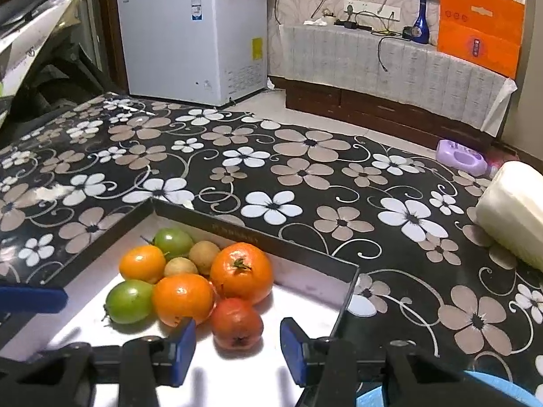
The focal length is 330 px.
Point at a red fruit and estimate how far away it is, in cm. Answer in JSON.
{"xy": [238, 327], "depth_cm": 18.4}
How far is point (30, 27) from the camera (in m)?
0.75
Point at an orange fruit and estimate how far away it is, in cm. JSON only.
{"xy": [181, 294], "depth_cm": 19.3}
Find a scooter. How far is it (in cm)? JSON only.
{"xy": [13, 54], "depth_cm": 74.9}
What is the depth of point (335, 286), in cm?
20.8
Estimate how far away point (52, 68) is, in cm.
104.7
